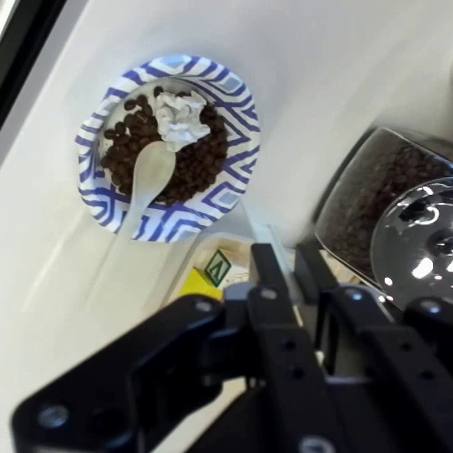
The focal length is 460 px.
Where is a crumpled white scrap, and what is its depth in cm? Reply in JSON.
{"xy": [182, 120], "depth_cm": 34.9}
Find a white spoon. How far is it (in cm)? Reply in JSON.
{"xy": [153, 168], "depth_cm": 36.8}
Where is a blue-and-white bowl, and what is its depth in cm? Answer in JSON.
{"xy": [242, 136], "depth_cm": 37.7}
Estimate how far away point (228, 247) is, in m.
0.459
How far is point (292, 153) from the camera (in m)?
0.455
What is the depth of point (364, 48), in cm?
42.6
